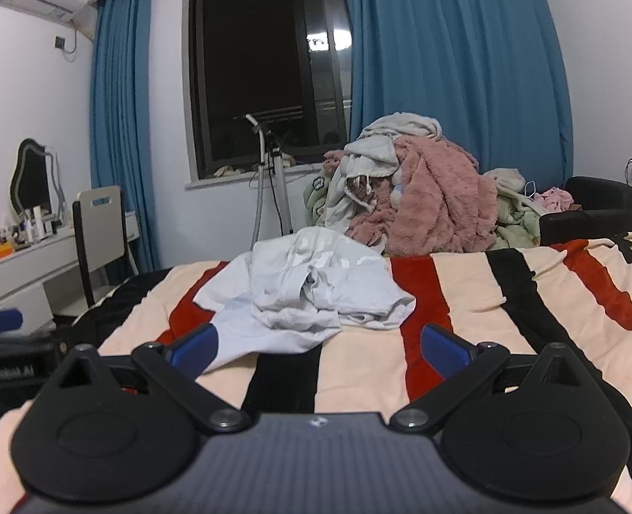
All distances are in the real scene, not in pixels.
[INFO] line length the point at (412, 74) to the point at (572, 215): 1.06 m.
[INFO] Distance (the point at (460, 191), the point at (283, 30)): 1.44 m.
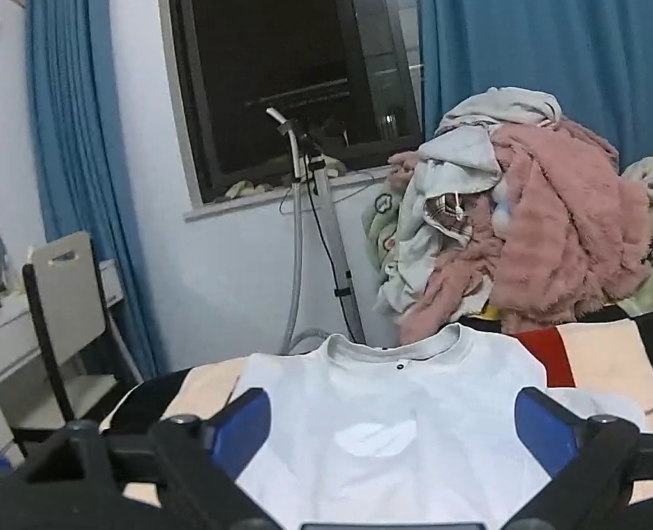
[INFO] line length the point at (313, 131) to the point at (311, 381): 1.37 m.
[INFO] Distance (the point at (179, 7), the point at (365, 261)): 1.35 m.
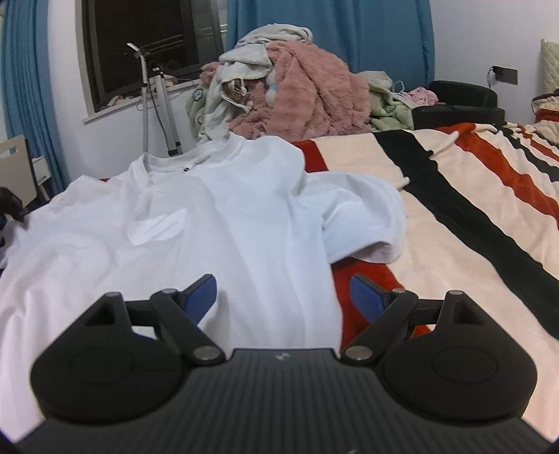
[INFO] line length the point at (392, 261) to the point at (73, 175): 1.91 m.
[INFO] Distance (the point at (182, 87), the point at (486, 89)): 1.74 m.
